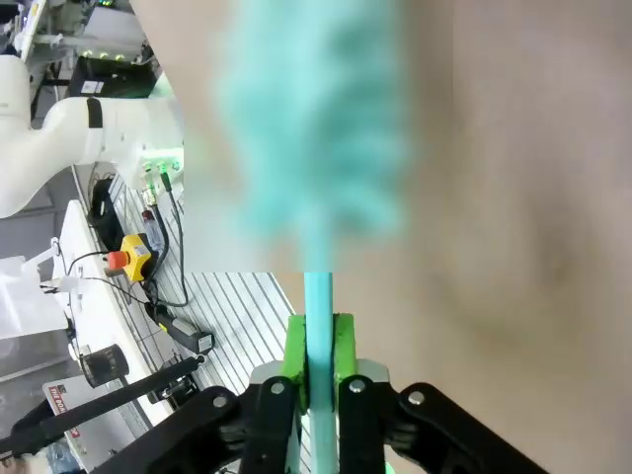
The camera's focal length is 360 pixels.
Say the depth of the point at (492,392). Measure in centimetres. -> About 25.3 centimetres
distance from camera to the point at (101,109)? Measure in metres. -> About 0.459 metres
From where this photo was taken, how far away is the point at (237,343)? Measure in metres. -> About 0.629 metres
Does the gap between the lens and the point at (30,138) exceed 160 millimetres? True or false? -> True
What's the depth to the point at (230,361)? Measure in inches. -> About 25.7 inches
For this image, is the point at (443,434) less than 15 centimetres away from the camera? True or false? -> True
